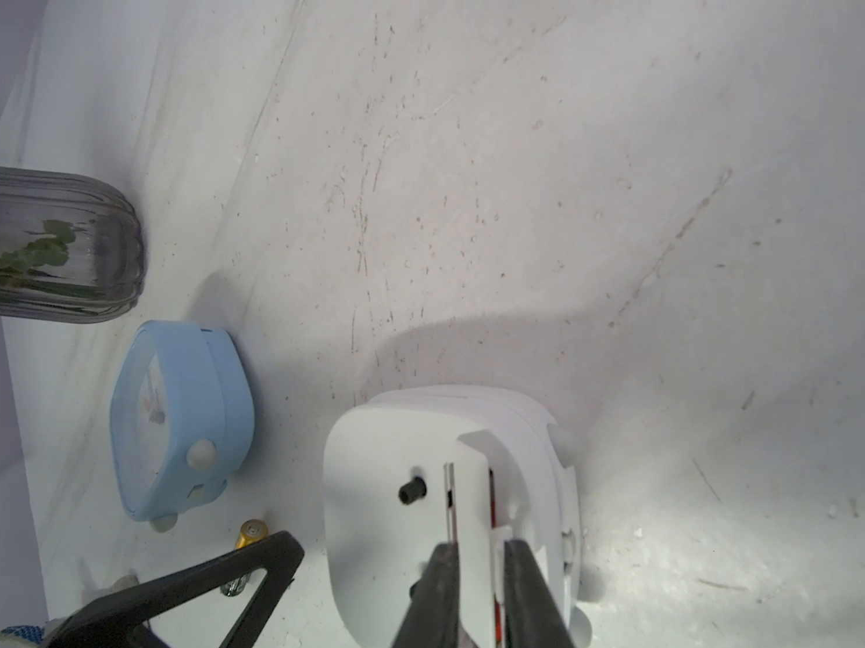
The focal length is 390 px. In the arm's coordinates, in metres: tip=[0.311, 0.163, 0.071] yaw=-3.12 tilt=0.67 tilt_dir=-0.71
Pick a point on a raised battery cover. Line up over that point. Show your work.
Raised battery cover: pixel (473, 500)
Where the gripper would land: (512, 529)
Error right in the image: about -0.012 m
Error up in the image: about 0.006 m
Image right, in the arm's axes = (cos(yaw), sin(yaw)) = (cos(-3.12), sin(-3.12)) = (-1.000, -0.022)
Image up, in the arm's axes = (-sin(yaw), cos(yaw)) = (0.022, -1.000)
Move = error right * image right + error up * image up = -0.012 * (-1.000, -0.022) + 0.006 * (0.022, -1.000) = (0.012, -0.006) m
Goal = tip + move = (0.311, 0.163) + (0.012, -0.006) = (0.323, 0.157) m
Length of the move = sqrt(0.012^2 + (-0.006)^2) = 0.013 m
Lined up to begin with (within 0.02 m)? 0.013 < 0.02, so yes
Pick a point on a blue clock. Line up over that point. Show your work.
Blue clock: pixel (180, 417)
Where the gripper would land: (512, 529)
Error right in the image: about -0.174 m
Error up in the image: about 0.011 m
Image right, in the arm's axes = (cos(yaw), sin(yaw)) = (cos(-3.12), sin(-3.12)) = (-1.000, -0.022)
Image up, in the arm's axes = (-sin(yaw), cos(yaw)) = (0.022, -1.000)
Move = error right * image right + error up * image up = -0.174 * (-1.000, -0.022) + 0.011 * (0.022, -1.000) = (0.174, -0.007) m
Goal = tip + move = (0.311, 0.163) + (0.174, -0.007) = (0.485, 0.156) m
Length of the move = sqrt(0.174^2 + (-0.007)^2) = 0.174 m
Lined up to begin with (within 0.02 m)? 0.174 >= 0.02, so no
